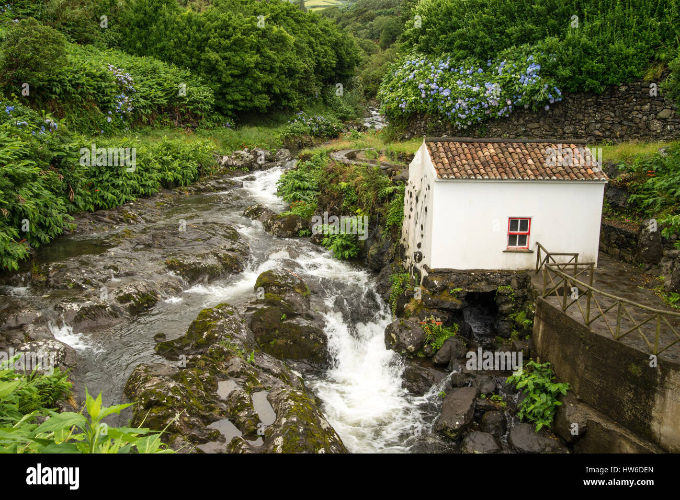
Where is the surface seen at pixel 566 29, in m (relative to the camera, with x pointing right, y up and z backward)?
(10.21, 9.94, -22.34)

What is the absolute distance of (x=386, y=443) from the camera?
444 inches

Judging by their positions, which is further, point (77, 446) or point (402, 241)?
point (402, 241)

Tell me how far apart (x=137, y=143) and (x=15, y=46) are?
22.1ft

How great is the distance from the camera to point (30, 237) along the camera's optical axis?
56.4 ft

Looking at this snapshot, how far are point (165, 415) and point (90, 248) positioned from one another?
1092cm

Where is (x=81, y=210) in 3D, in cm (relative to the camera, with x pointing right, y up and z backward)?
(-1090, 166, -2095)

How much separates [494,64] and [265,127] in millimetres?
21860

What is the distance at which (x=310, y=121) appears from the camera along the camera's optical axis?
43438mm

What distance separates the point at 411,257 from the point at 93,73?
23.8 metres

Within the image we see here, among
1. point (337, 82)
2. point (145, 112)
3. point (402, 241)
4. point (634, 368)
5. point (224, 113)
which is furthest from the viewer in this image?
point (337, 82)

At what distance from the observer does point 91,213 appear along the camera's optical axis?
834 inches

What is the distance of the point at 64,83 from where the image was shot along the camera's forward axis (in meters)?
26.9

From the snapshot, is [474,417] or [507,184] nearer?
[474,417]

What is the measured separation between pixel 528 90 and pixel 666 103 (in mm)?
5360

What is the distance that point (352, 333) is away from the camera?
15.2m

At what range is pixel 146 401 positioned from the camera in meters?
9.22

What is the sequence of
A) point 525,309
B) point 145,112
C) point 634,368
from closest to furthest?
point 634,368 → point 525,309 → point 145,112

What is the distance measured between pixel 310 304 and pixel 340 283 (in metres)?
2.01

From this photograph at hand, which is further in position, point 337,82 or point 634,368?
point 337,82

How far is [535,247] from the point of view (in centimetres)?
1460

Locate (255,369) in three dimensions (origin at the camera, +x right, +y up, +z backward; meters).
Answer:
(-1.93, -2.72, -11.28)

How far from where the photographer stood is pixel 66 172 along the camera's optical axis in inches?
801
